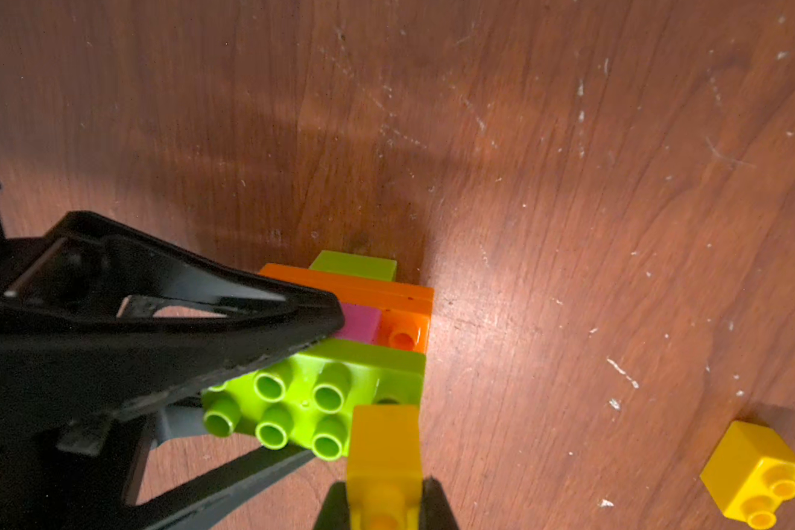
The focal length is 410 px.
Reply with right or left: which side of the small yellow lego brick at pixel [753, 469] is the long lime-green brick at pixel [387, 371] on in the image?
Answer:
left
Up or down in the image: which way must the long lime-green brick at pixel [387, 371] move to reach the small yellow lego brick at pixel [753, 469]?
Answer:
down
